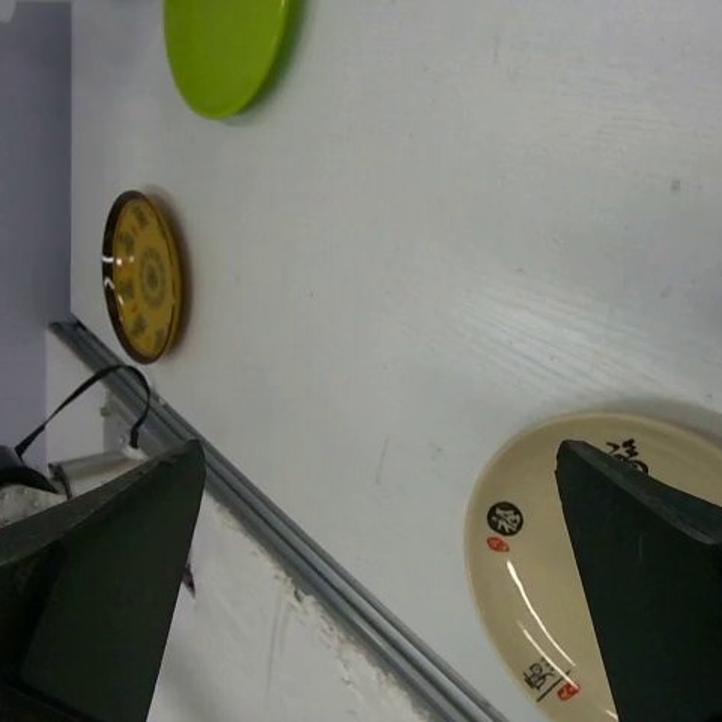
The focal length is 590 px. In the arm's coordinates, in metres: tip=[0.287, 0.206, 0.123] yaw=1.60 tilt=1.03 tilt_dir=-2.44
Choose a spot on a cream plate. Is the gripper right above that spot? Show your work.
Cream plate: at (522, 570)
Spot straight below the gripper: (615, 396)
Offset right in the image ≈ -0.039 m
Offset up in the image ≈ -0.085 m
Image right, in the arm's axes = (cos(yaw), sin(yaw)) = (cos(1.60), sin(1.60)) = (-0.029, 1.000)
Image up, in the arm's axes = (-sin(yaw), cos(yaw)) = (-1.000, -0.029)
Move = offset right × image right + offset up × image up = -0.039 × (-0.029, 1.000) + (-0.085) × (-1.000, -0.029) = (0.086, -0.037) m
New position = tip + move = (0.287, 0.206) + (0.086, -0.037) = (0.373, 0.169) m
Length of the move = √(0.086² + (-0.037)²) = 0.094 m
Lined up (within 0.02 m)? 0.094 ≥ 0.02, so no
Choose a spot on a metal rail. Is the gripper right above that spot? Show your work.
Metal rail: at (435, 685)
Spot straight below the gripper: (615, 396)
Offset right in the image ≈ -0.101 m
Offset up in the image ≈ -0.176 m
Image right, in the arm's axes = (cos(yaw), sin(yaw)) = (cos(1.60), sin(1.60)) = (-0.029, 1.000)
Image up, in the arm's axes = (-sin(yaw), cos(yaw)) = (-1.000, -0.029)
Move = offset right × image right + offset up × image up = -0.101 × (-0.029, 1.000) + (-0.176) × (-1.000, -0.029) = (0.179, -0.096) m
New position = tip + move = (0.287, 0.206) + (0.179, -0.096) = (0.466, 0.110) m
Length of the move = √(0.179² + (-0.096)²) = 0.203 m
Lined up (within 0.02 m)? 0.203 ≥ 0.02, so no
